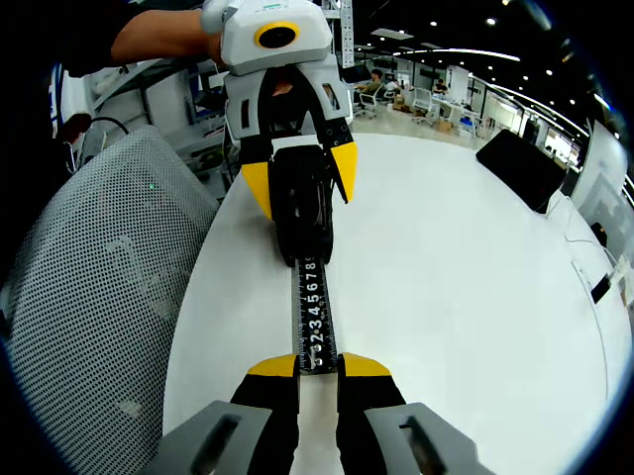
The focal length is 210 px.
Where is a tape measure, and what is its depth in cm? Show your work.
Pixel: (313, 317)
Opposite edges: (295, 317), (330, 314)
Apparent size = sqrt((330 - 295)**2 + (317 - 314)**2) = 35 px
True size ~ 2.4 cm
Distance = focal length * true size / apparent size = 210 * 2.4 / 35 = 14.4 cm
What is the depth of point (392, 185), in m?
0.271
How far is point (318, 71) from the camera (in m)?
0.121
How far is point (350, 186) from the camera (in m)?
0.164
